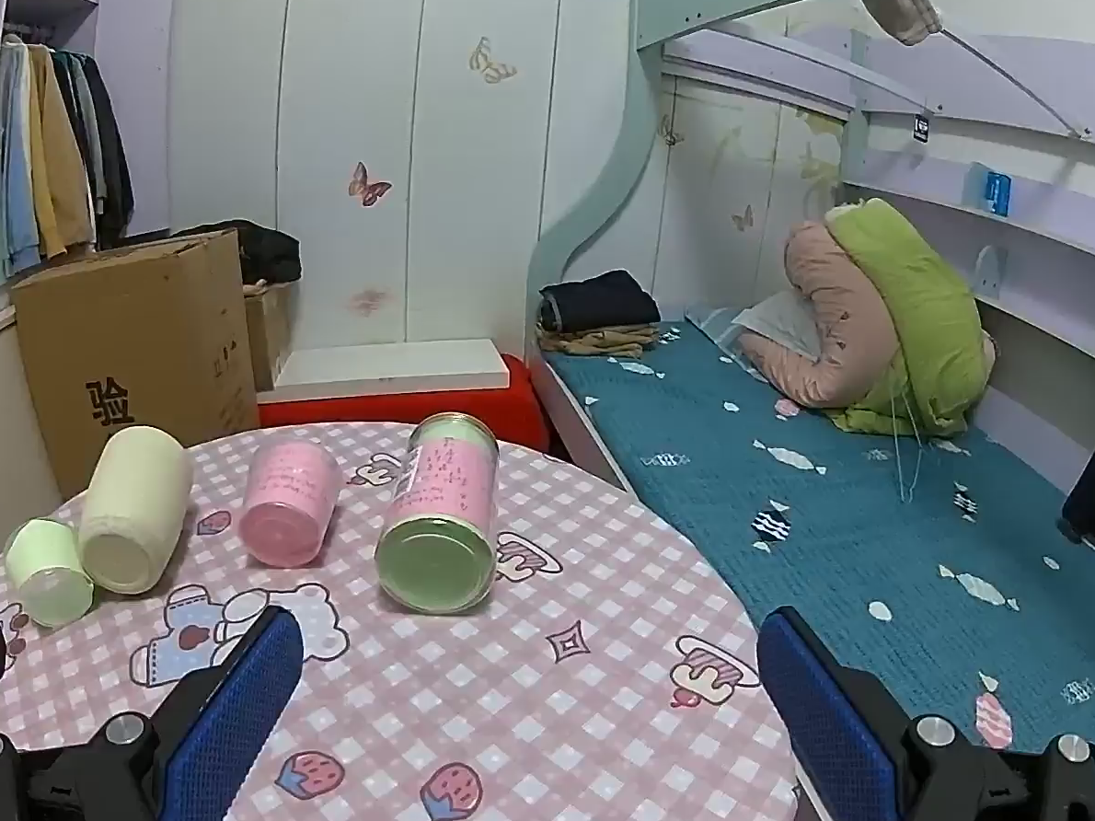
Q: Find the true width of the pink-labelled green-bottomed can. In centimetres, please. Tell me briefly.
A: roughly 6.0 cm
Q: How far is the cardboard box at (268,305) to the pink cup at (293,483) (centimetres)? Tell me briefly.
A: Straight line: 120.2 cm.
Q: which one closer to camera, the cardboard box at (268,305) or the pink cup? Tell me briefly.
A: It looks like the pink cup is nearer.
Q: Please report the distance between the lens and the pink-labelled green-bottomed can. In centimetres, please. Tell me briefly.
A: 29.9 cm.
